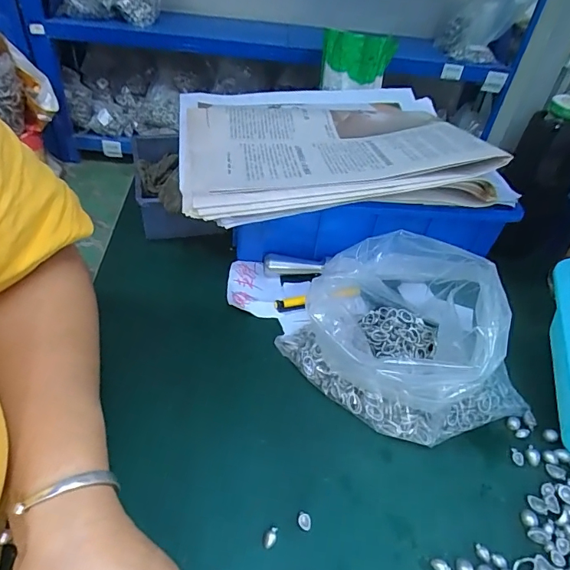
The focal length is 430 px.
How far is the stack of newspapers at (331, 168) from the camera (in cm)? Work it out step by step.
Opposite edges: (178, 166), (511, 157)
Actual span ≈ 34.3 cm
Span in the image = sqrt((511 - 178)^2 + (166 - 157)^2) = 333 px
Distance from the camera = focal length * actual span / span in the image = 430 * 34.3 / 333 = 44.3 cm
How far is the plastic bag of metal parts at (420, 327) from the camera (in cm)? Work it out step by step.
Opposite edges: (274, 340), (508, 338)
Actual span ≈ 18.2 cm
Span in the image = sqrt((508 - 274)^2 + (340 - 338)^2) = 234 px
Distance from the camera = focal length * actual span / span in the image = 430 * 18.2 / 234 = 33.4 cm
